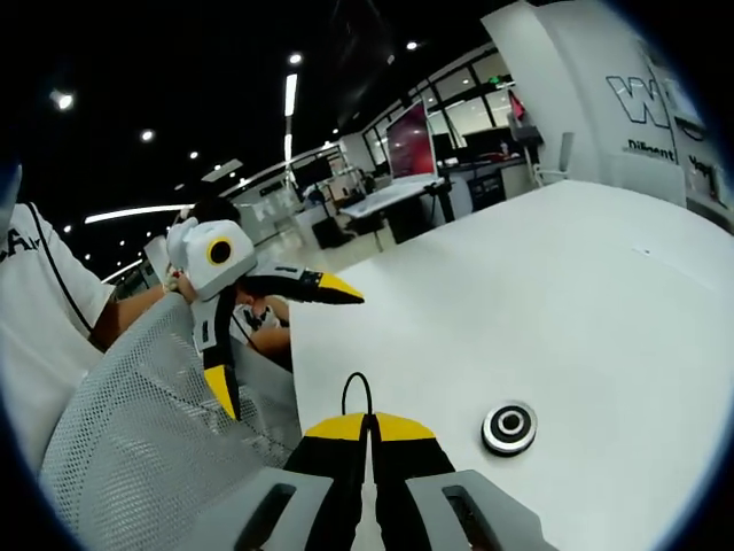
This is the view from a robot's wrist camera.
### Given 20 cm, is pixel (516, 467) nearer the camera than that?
yes

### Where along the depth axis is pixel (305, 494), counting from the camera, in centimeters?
4.4

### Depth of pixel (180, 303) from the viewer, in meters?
0.223

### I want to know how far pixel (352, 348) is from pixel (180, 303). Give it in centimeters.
22.3

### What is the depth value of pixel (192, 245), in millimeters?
172

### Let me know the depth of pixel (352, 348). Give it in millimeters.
299

